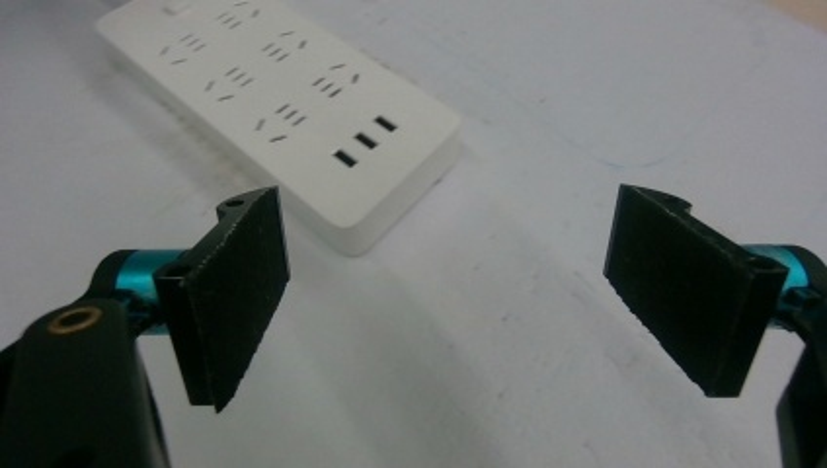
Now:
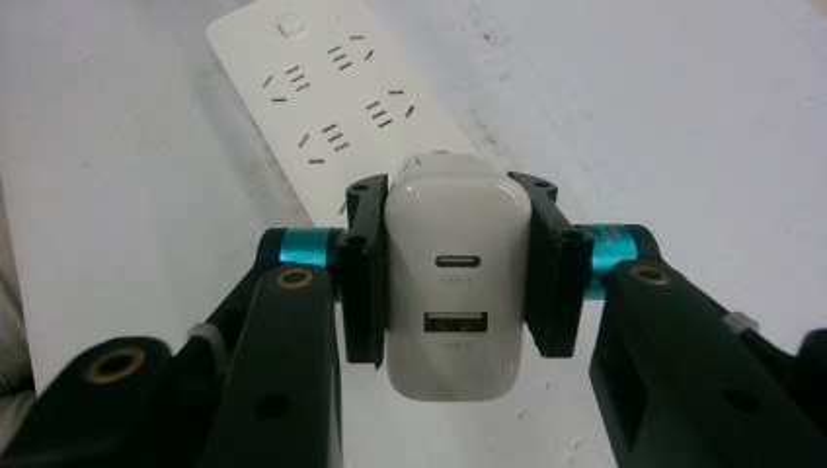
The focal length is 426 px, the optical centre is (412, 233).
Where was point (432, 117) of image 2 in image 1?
[323, 44]
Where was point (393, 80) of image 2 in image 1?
[281, 26]
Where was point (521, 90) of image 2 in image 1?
[400, 27]
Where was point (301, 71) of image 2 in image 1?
[195, 37]
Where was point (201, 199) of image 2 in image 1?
[121, 175]
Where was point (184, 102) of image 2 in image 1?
[87, 102]
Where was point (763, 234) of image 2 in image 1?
[630, 81]
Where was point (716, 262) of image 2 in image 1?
[601, 108]
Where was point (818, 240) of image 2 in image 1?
[671, 75]
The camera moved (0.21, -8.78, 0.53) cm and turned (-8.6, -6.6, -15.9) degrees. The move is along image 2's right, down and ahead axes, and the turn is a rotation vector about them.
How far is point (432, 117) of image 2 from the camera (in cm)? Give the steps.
Same point in image 1: (323, 44)
Lens distortion: small
Corrected for the turn = (323, 44) rotated by (8.6, 6.6, 15.9) degrees = (435, -48)
Parallax in y = -48 - 117 = -165 px
Pixels from centre = -48 - 233 = -281 px
Depth = (focal length * move down - pixels from centre * move ahead) / parallax = (426 * (-8.78) - (-281) * 0.53) / (-165) = (-3740.28 - (-148.93)) / (-165) = -3591.35 / (-165) = 21.8 cm
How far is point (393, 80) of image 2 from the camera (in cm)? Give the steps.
Same point in image 1: (281, 26)
Lens distortion: small
Corrected for the turn = (281, 26) rotated by (8.6, 6.6, 15.9) degrees = (397, -78)
Parallax in y = -78 - 80 = -158 px
Pixels from centre = -78 - 233 = -311 px
Depth = (focal length * move down - pixels from centre * move ahead) / parallax = (426 * (-8.78) - (-311) * 0.53) / (-158) = (-3740.28 - (-164.83)) / (-158) = -3575.45 / (-158) = 22.6 cm
